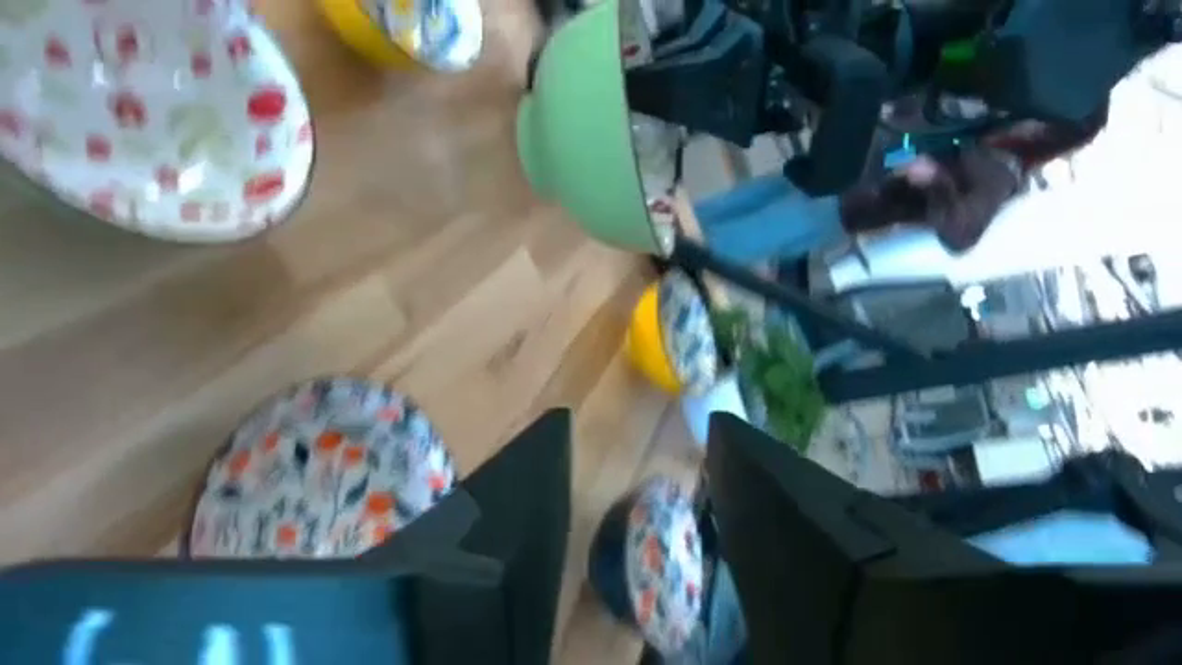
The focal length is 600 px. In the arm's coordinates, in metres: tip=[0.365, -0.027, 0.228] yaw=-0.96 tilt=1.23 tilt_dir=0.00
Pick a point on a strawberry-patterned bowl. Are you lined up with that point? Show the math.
Strawberry-patterned bowl: pixel (157, 119)
Where the gripper would land if lowered vertically: (88, 557)
Offset right in the image: about -0.047 m (measured parallel to the ground, though from here the point appears right of the landing spot)
Offset up in the image: about 0.168 m
Image right, in the arm's axes = (cos(yaw), sin(yaw)) = (cos(-0.96), sin(-0.96)) = (0.574, -0.819)
Image up, in the arm's axes = (-sin(yaw), cos(yaw)) = (0.819, 0.574)
Move = offset right * image right + offset up * image up = -0.047 * (0.574, -0.819) + 0.168 * (0.819, 0.574) = (0.111, 0.135) m
Target = tip + move = (0.365, -0.027) + (0.111, 0.135) = (0.476, 0.108) m
Length of the move = sqrt(0.111^2 + 0.135^2) = 0.175 m
Lined up (within 0.02 m)? 0.175 >= 0.02, so no
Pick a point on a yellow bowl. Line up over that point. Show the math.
Yellow bowl: pixel (641, 342)
Where the gripper would land if lowered vertically: (88, 557)
Offset right in the image: about 0.325 m
Offset up in the image: about 0.231 m
Image right, in the arm's axes = (cos(yaw), sin(yaw)) = (cos(-0.96), sin(-0.96)) = (0.574, -0.819)
Image up, in the arm's axes = (-sin(yaw), cos(yaw)) = (0.819, 0.574)
Move = offset right * image right + offset up * image up = 0.325 * (0.574, -0.819) + 0.231 * (0.819, 0.574) = (0.376, -0.134) m
Target = tip + move = (0.365, -0.027) + (0.376, -0.134) = (0.741, -0.161) m
Length of the move = sqrt(0.376^2 + (-0.134)^2) = 0.399 m
Lined up before the move (within 0.02 m)? 0.399 >= 0.02, so no
